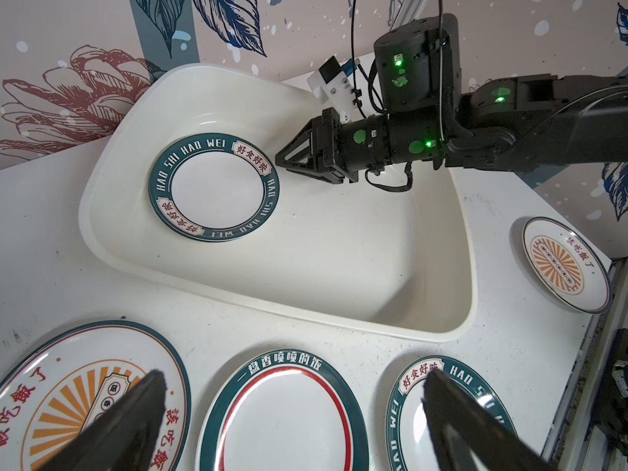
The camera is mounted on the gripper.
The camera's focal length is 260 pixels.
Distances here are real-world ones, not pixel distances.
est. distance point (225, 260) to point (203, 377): 5.2 in
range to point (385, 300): 15.8 in
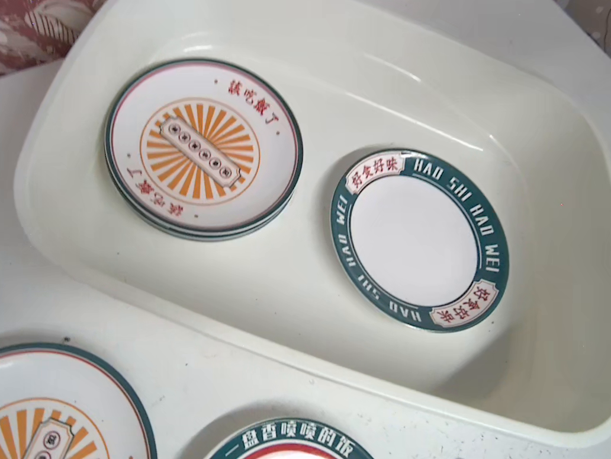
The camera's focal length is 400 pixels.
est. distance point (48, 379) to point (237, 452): 6.0 in
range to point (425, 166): 17.6 in
